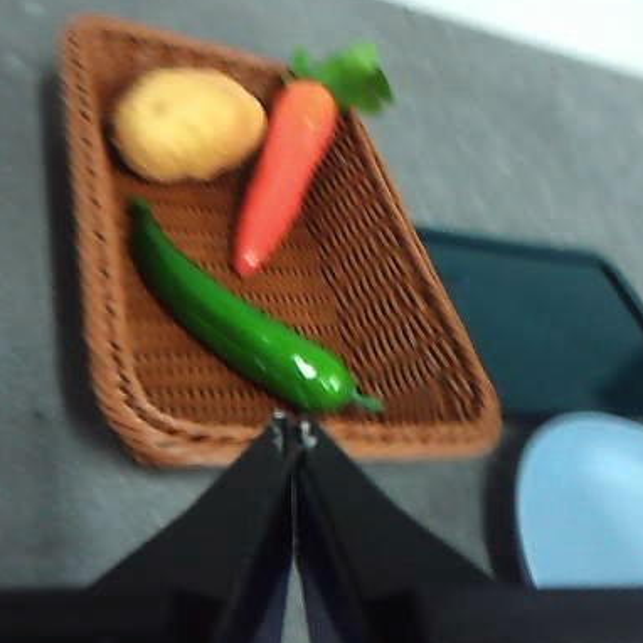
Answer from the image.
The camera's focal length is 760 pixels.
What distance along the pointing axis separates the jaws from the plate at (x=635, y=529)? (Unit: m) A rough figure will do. 0.26
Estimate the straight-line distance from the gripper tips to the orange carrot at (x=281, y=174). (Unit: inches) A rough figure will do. 13
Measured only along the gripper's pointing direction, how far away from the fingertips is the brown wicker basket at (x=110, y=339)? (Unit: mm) 156
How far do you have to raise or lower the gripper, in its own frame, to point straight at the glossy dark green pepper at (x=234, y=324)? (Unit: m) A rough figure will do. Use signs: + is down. 0.07
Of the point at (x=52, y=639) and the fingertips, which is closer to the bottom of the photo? The point at (x=52, y=639).
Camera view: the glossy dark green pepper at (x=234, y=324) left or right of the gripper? left
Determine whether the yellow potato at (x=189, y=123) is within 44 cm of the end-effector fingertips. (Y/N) Y.
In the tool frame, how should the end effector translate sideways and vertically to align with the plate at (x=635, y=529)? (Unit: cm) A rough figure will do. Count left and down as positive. [-20, 22]
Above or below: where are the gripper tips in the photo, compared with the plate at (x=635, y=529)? Above.
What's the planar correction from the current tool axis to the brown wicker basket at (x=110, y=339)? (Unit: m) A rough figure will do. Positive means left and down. [0.07, 0.05]
